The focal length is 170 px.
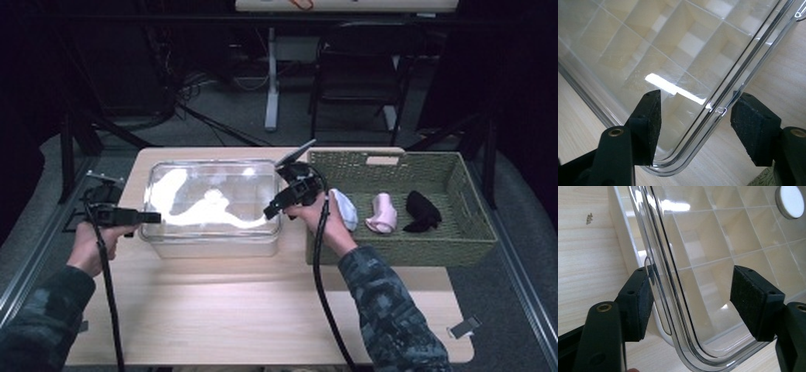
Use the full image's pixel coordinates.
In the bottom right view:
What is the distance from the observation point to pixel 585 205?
20.0cm

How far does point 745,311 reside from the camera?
0.092 meters

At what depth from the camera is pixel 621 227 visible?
0.179 meters

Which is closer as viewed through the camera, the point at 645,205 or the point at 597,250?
the point at 645,205

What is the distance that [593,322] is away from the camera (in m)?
0.064

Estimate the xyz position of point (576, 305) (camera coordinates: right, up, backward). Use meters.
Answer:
(-0.108, -0.027, -0.171)

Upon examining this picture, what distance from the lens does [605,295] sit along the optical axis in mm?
184

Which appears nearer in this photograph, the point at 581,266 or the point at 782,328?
the point at 782,328

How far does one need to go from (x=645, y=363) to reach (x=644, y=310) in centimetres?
12.7

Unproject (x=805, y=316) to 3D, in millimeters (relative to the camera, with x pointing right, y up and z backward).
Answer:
(49, -15, -67)

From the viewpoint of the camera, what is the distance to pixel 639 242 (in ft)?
0.692

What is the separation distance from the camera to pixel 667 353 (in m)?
0.193

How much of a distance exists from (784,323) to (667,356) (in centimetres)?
15.1

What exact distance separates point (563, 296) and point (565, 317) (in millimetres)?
21

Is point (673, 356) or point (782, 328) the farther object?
point (673, 356)

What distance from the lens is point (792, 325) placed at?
66 mm
